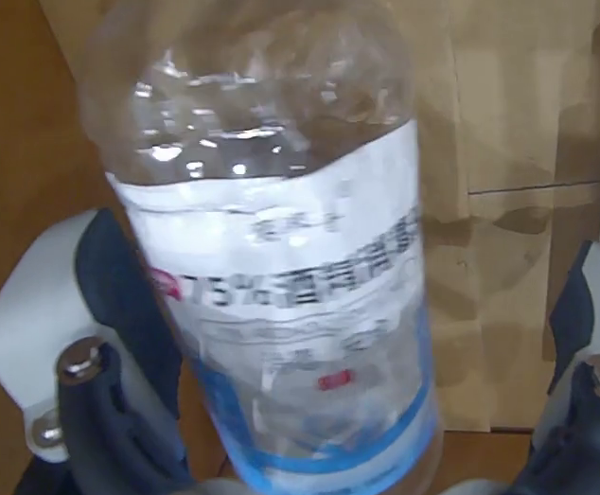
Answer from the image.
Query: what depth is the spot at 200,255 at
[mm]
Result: 81 mm
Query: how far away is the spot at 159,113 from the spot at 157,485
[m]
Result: 0.056 m
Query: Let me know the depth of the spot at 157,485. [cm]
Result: 7.1 cm
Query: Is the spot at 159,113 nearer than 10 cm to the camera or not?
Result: yes
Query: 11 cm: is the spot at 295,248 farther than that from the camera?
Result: no
